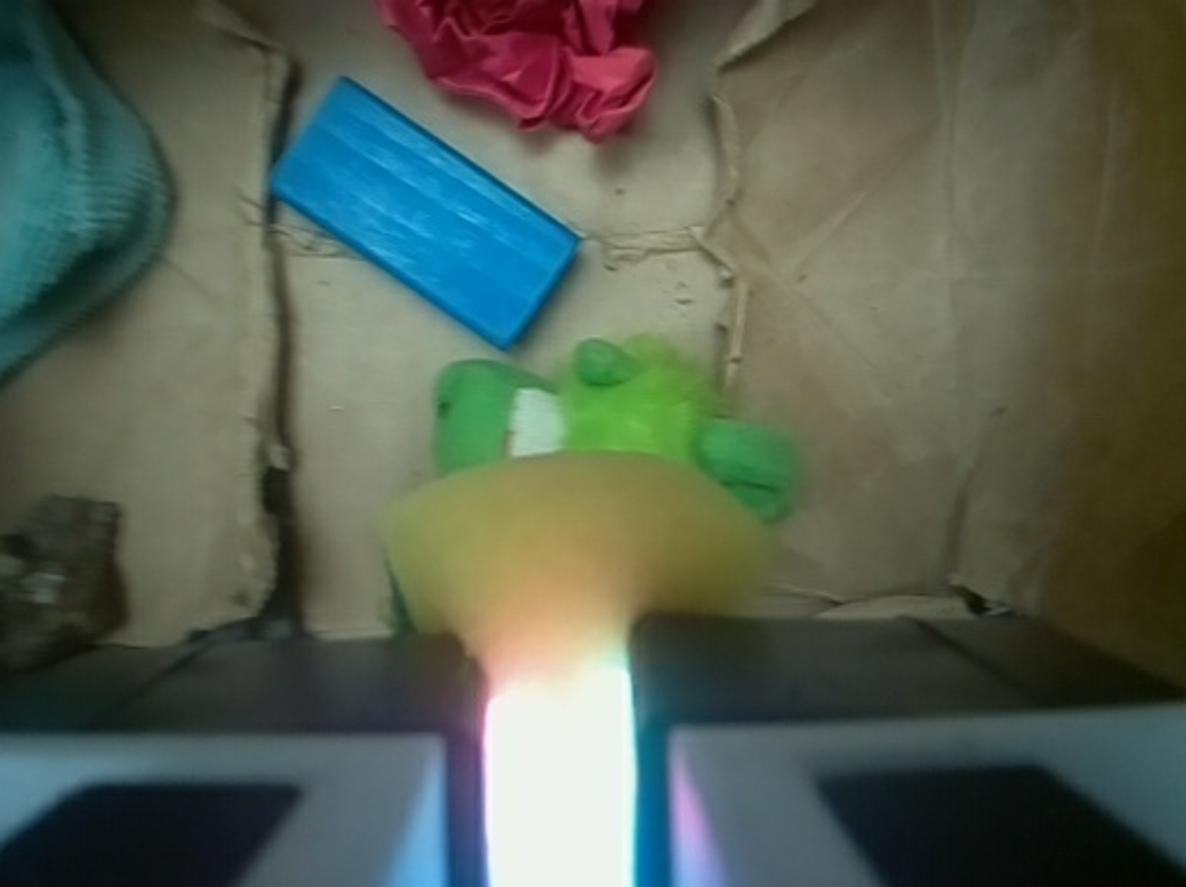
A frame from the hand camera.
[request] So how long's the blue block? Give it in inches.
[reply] About 2.5 inches.
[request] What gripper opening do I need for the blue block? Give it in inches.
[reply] About 1.1 inches.
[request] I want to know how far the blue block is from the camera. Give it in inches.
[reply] About 6.4 inches.
